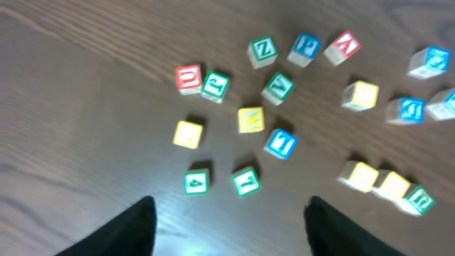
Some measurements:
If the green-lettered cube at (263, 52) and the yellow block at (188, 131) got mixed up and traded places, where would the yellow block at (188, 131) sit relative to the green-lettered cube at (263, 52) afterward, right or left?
Right.

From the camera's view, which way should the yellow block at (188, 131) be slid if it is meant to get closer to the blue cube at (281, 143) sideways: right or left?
Right.

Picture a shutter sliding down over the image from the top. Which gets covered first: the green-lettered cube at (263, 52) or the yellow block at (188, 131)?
The green-lettered cube.

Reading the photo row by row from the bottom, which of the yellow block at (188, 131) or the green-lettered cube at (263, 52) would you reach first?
The yellow block.

